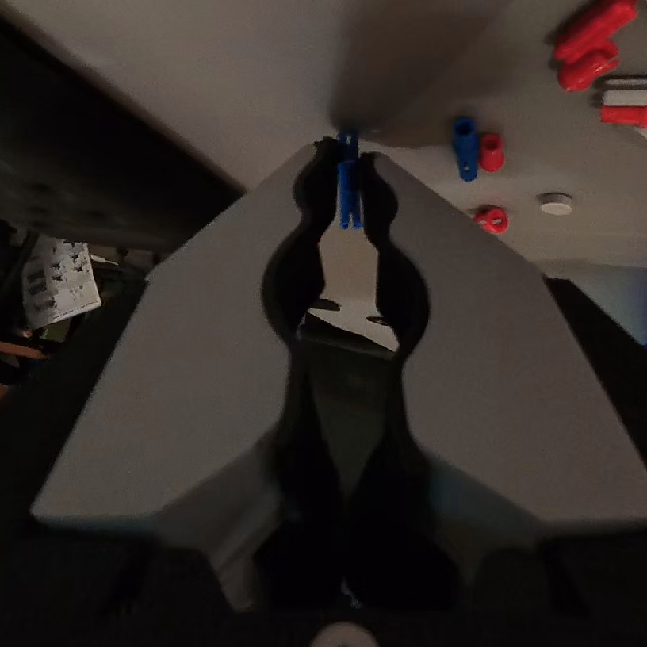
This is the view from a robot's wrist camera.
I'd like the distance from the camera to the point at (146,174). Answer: 17.1 cm
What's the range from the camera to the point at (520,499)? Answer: 6.8 cm
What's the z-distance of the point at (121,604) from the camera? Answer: 6.5 cm
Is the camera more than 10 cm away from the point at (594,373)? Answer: No
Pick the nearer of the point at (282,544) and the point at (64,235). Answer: The point at (282,544)
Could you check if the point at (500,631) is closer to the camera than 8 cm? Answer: Yes
